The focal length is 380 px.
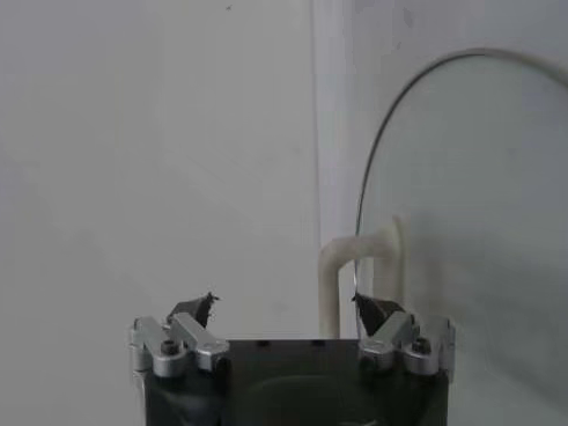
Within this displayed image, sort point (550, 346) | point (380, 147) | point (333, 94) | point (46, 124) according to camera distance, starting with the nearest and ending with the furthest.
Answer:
1. point (550, 346)
2. point (380, 147)
3. point (333, 94)
4. point (46, 124)

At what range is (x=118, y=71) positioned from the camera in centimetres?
54.3

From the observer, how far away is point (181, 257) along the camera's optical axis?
0.541m

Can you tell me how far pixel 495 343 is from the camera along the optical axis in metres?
0.194

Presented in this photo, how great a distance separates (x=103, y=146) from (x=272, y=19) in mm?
316

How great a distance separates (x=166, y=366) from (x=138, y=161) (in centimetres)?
44.7

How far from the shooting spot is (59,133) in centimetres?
52.4

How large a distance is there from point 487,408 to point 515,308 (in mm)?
62

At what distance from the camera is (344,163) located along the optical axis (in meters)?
0.432

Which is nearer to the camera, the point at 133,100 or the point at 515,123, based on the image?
the point at 515,123

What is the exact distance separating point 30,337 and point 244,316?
0.972 feet

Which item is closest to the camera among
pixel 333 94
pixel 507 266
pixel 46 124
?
pixel 507 266

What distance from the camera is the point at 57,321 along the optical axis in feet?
1.667

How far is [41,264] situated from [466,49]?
0.554m

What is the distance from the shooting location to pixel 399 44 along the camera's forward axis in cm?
28.7

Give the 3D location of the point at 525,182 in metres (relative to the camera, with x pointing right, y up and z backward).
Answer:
(0.106, 0.013, -0.172)

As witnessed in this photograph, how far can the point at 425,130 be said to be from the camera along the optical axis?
0.840 feet

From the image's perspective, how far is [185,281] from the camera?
540mm

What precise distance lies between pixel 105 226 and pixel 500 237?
1.615 ft

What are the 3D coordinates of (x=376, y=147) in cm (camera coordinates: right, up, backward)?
(8.0, 5.7, -33.7)

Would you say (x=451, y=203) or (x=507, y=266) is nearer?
(x=507, y=266)

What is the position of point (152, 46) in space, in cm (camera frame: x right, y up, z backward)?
(-19.6, 24.6, -55.3)

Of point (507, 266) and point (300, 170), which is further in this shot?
point (300, 170)
